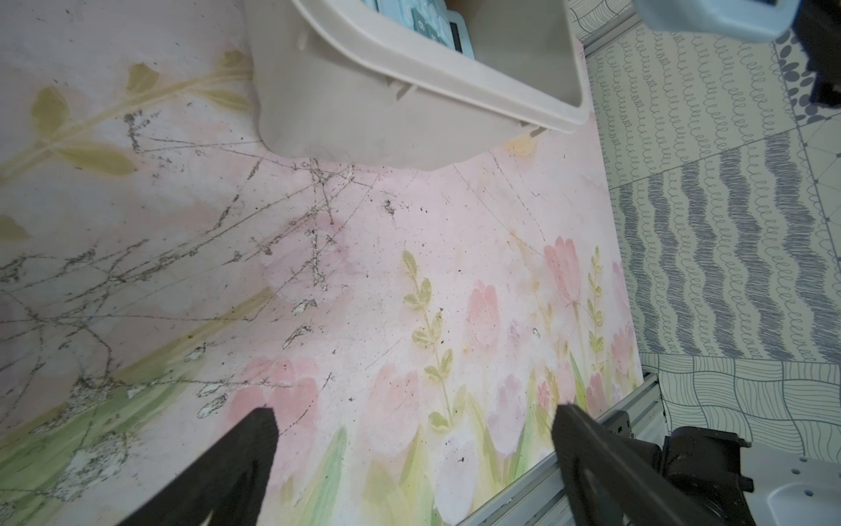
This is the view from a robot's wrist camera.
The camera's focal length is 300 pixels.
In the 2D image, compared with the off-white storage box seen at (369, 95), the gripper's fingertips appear lower.
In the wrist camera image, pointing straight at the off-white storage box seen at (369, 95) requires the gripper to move up.
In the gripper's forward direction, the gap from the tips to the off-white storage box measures 10 centimetres.
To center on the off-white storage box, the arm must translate left.
